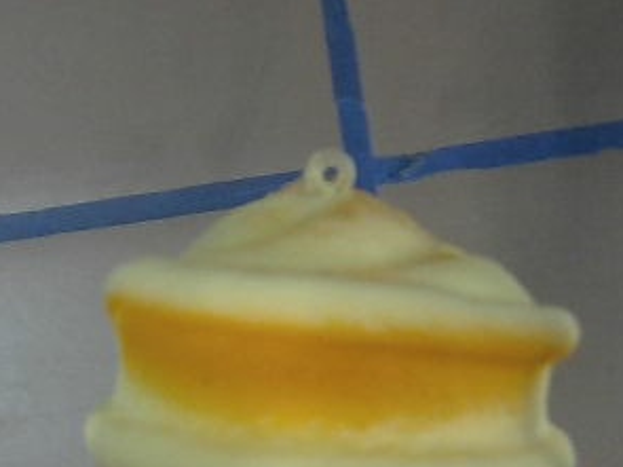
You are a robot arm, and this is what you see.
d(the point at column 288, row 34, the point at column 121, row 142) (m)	0.070
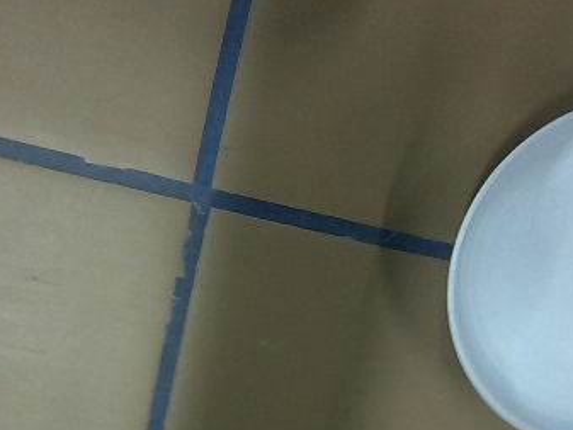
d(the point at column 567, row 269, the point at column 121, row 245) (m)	0.247
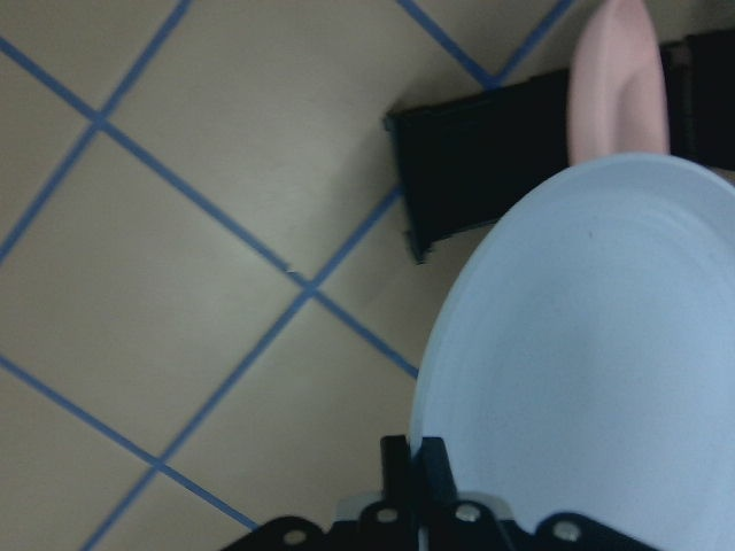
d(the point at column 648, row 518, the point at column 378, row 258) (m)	0.306
